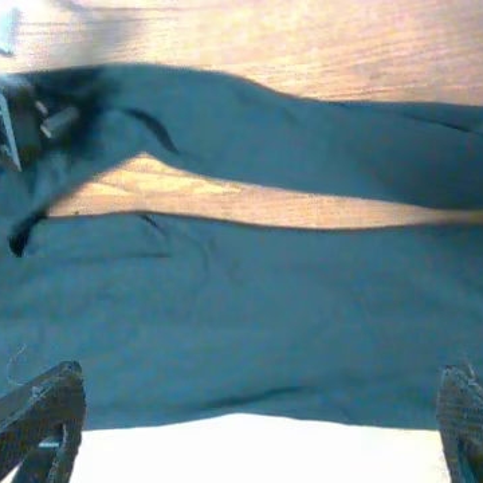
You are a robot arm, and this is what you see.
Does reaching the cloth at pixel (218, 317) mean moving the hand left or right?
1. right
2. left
2

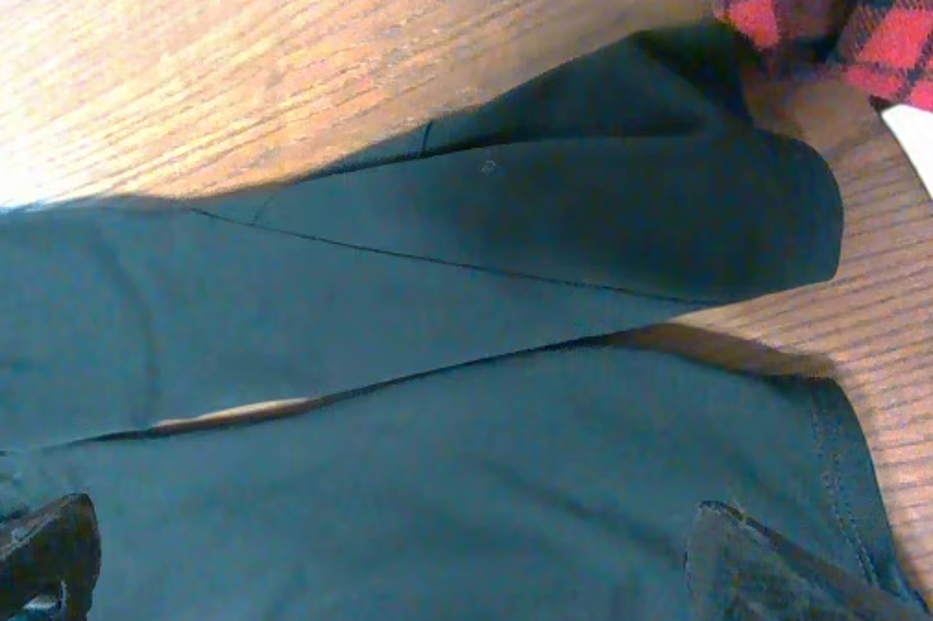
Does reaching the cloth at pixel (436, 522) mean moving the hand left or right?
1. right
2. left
1

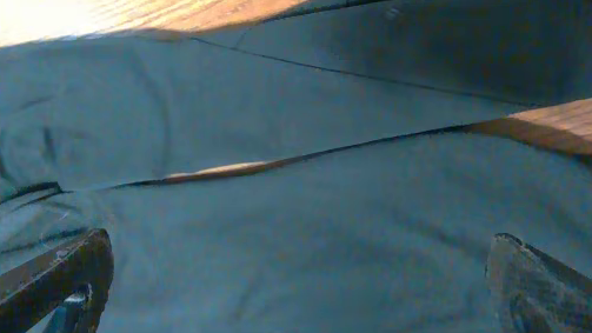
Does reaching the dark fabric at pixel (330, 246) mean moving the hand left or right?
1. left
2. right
2

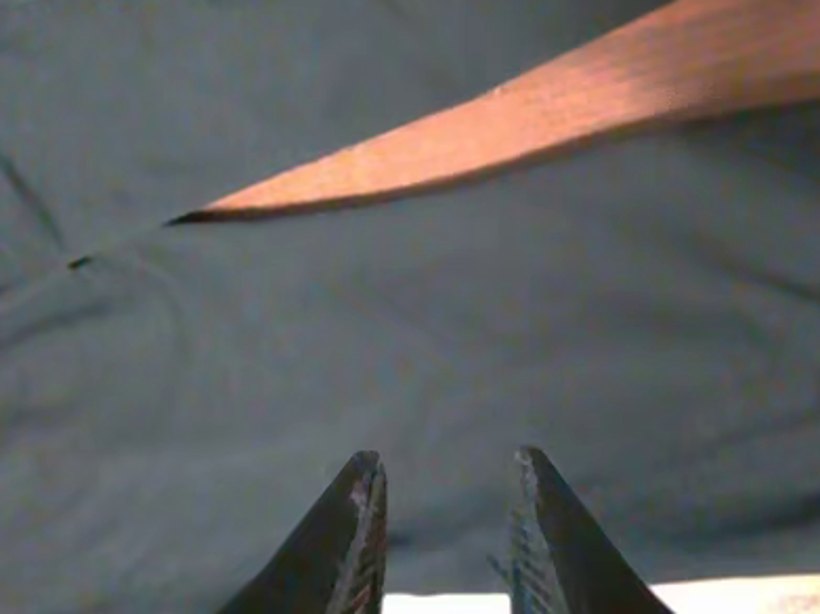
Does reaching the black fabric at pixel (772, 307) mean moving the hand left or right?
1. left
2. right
2

